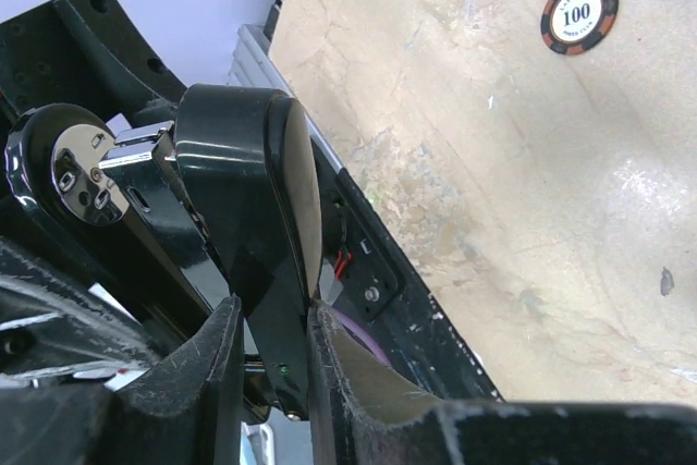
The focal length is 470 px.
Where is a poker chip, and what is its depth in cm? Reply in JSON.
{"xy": [582, 9], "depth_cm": 25.2}
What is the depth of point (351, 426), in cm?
6.7
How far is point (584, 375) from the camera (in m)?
0.285
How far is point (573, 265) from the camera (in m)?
0.280
